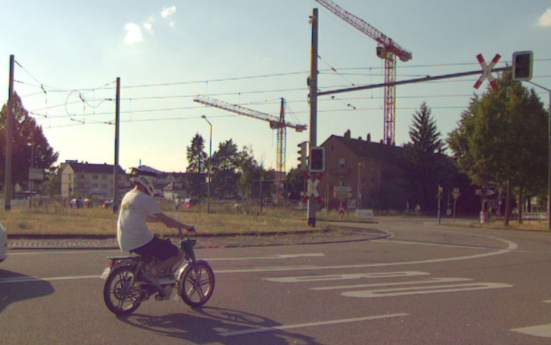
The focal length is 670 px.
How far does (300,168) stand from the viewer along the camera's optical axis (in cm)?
2789

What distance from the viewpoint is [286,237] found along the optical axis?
2002 centimetres

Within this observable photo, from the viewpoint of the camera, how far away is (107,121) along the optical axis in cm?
4321

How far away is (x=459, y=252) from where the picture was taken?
18.5 meters

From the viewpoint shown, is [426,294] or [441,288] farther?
[441,288]

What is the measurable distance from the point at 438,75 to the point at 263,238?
11.5 metres

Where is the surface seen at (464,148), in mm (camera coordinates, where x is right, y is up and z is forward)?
(14469, 1759, 57204)

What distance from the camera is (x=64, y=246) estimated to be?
14534mm

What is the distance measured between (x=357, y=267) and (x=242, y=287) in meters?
4.21

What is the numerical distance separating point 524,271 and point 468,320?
6.40 meters

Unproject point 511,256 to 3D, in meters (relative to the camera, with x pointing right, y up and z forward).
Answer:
(5.73, -2.01, 18.30)

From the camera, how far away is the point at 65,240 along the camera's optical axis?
50.4 ft

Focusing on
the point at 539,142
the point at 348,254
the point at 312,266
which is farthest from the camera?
the point at 539,142

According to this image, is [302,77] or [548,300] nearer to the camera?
[548,300]

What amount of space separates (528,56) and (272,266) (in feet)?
54.6

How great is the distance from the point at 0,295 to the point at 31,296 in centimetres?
40

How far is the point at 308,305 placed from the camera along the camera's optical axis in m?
8.78

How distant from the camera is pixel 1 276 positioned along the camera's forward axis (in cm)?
966

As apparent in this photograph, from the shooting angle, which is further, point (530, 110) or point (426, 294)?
point (530, 110)

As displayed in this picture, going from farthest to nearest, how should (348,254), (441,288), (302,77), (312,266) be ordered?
(302,77) → (348,254) → (312,266) → (441,288)

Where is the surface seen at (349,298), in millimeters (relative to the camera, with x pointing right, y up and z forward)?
(950, -1649, 9531)

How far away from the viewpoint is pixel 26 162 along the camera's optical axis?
2882 inches

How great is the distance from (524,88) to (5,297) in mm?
53566
